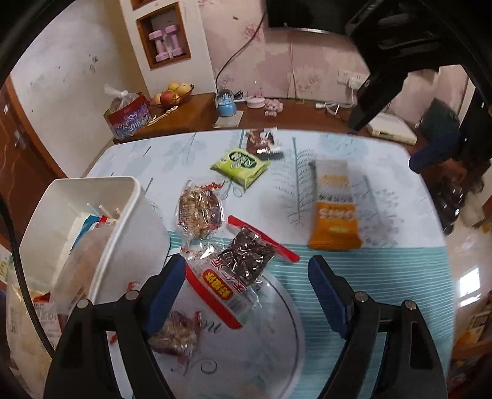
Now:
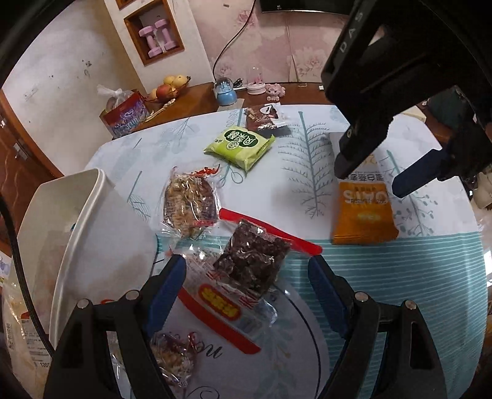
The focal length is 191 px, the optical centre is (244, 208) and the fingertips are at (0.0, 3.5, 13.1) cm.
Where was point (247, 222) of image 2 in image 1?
[248, 228]
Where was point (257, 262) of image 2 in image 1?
[250, 258]
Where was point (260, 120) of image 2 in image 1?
[259, 145]
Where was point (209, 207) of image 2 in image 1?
[216, 214]
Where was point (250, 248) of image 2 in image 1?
[247, 248]
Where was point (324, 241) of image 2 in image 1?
[302, 246]
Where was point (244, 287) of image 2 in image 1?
[238, 276]
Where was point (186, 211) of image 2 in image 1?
[198, 216]
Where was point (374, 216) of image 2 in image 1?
[343, 229]
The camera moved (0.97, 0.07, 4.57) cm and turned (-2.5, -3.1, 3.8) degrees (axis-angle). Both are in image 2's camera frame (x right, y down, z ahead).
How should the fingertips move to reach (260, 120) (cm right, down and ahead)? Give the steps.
Same point in image 1: (259, 145)
Lens distortion: too large to triangulate
Depth by eye ≈ 20.4 cm
Right of the camera ≈ 1.8 cm
Down from the camera ≈ -10.2 cm
From the fingertips = (right, down, depth) − fingertips = (1.8, -10.2, 20.4) − (0.0, 3.5, 13.1) = (1.8, -13.7, 7.3) cm
Would the fingertips close on that exact spot? no
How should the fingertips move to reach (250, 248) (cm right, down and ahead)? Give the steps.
Same point in image 1: (247, 248)
Lens distortion: small
Without the rotation = (247, 248) rotated by (2.5, 3.1, -3.8) degrees = (260, 239)
Shift in x = 260 − 250 = 10 px
Pixels from centre = 260 − 244 = 16 px
Depth = (focal length × move right − pixels from centre × move ahead) / shift = (191 × 0.97 − 16 × 4.57) / 10 = (185.27 − 73.12) / 10 = 112.15 / 10 = 11.2 cm
Right of the camera = (x − centre x) × depth / focal length = (250 − 244) × 11.2 / 191 = 0.4 cm
Down from the camera = (y − centre y) × depth / focal length = (248 − 208) × 11.2 / 191 = 2.3 cm
From the fingertips = (right, down, depth) − fingertips = (0.4, 2.3, 11.2) − (0.0, 3.5, 13.1) = (0.4, -1.2, -1.9) cm
Would the fingertips close on that exact spot? maybe
